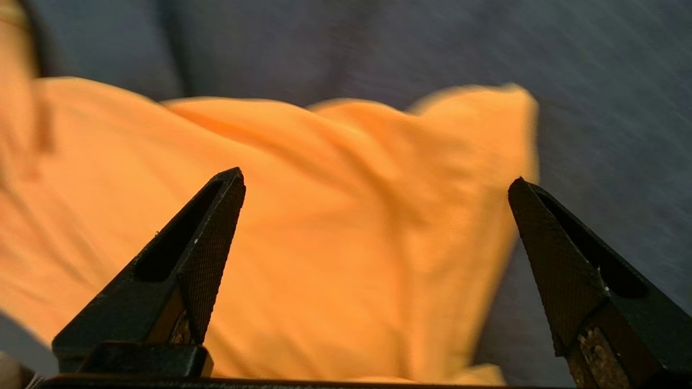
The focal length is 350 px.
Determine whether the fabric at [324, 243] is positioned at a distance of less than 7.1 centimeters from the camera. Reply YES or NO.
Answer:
NO
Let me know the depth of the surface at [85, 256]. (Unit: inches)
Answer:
That's 9.0 inches.
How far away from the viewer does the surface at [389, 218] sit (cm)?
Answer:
15.0 centimeters from the camera.
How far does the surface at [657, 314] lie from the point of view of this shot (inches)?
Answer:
Its depth is about 2.7 inches.
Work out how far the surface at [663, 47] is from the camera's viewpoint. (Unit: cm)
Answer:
Roughly 12.8 centimeters from the viewpoint.
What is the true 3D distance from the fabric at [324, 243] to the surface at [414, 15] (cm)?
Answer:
Looks like 10.7 centimeters.
